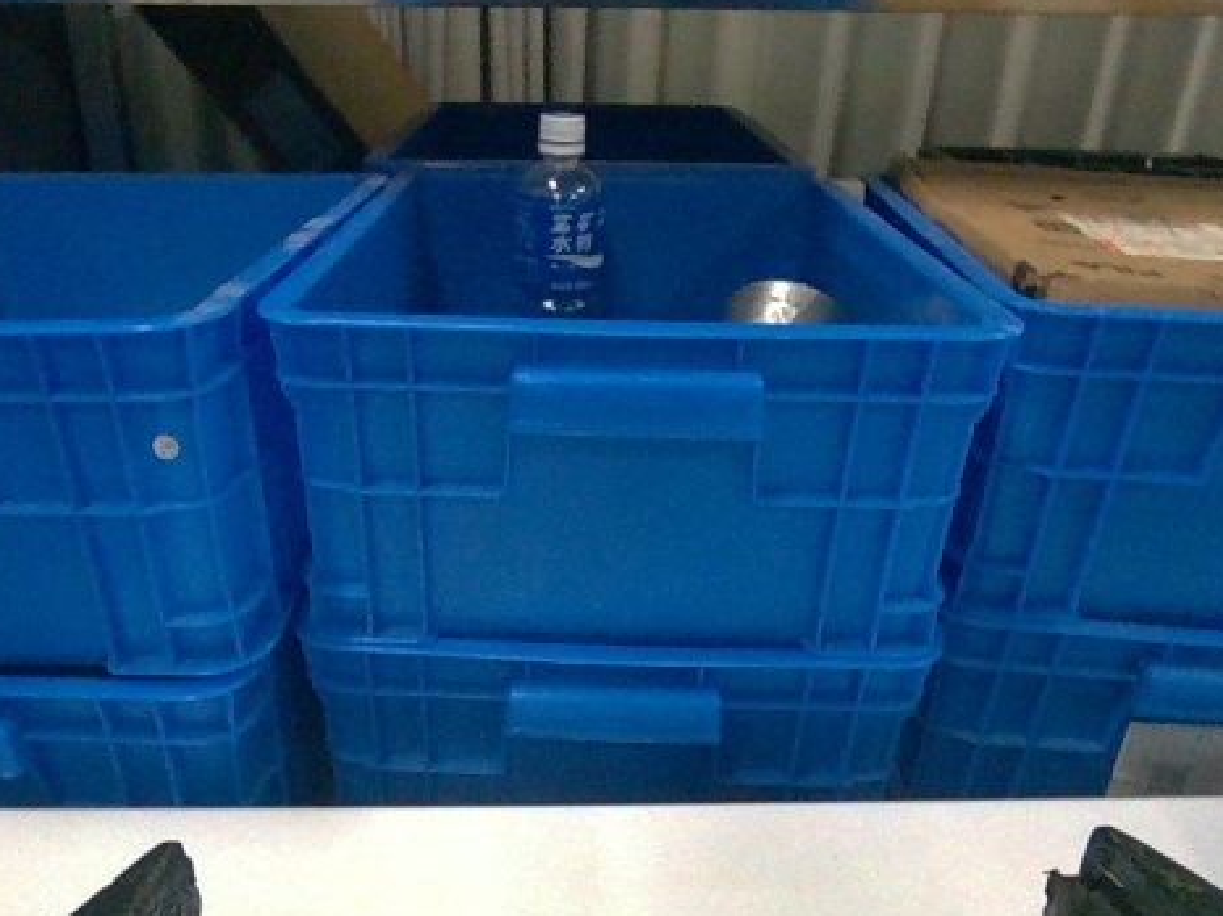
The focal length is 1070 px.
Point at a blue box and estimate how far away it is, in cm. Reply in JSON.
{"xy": [660, 473], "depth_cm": 45.4}
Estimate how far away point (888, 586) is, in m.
0.485
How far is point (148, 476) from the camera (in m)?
0.423
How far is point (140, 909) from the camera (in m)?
0.087
